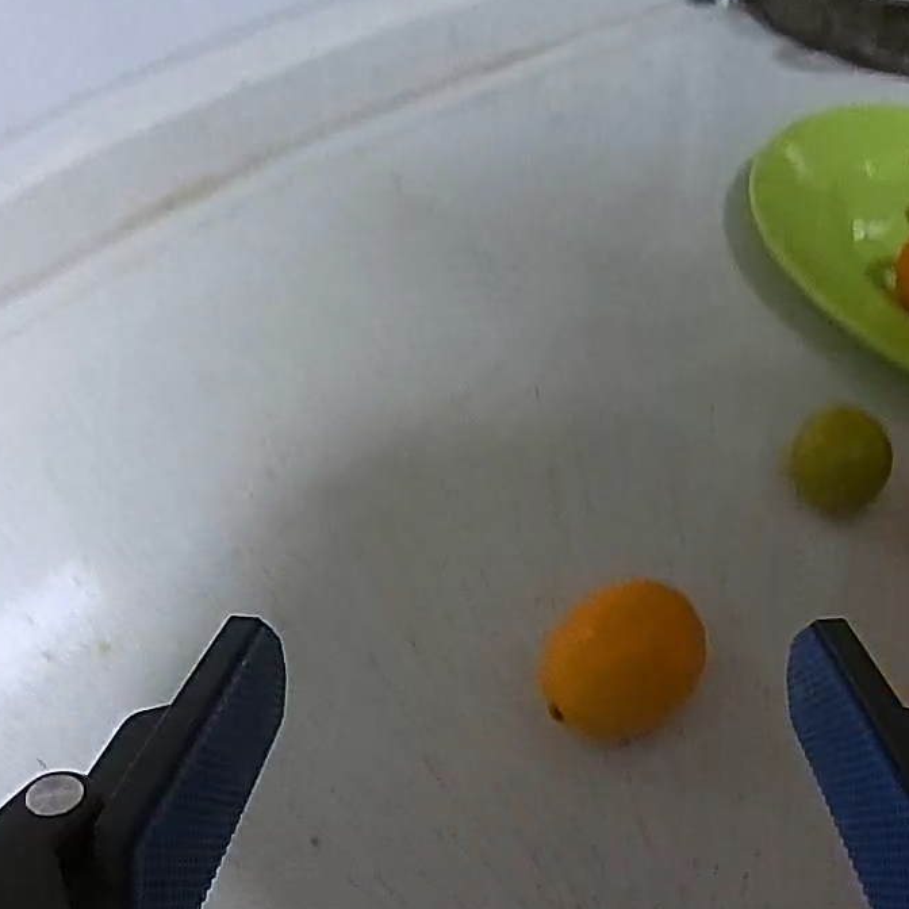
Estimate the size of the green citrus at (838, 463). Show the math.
True span ≈ 3.0 cm
Endpoints: (815, 510), (865, 410)
Span in pixels = √((865 - 815)² + (510 - 410)²) = 112 px
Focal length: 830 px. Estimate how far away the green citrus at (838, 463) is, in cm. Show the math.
Depth = focal length × true span / span in pixels = 830 × 3.0 / 112 = 22.2 cm
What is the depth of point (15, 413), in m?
0.253
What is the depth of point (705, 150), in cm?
36.4
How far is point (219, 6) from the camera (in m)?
0.320
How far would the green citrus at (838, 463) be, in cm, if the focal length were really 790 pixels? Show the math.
Depth = focal length × true span / span in pixels = 790 × 3.0 / 112 = 21.2 cm
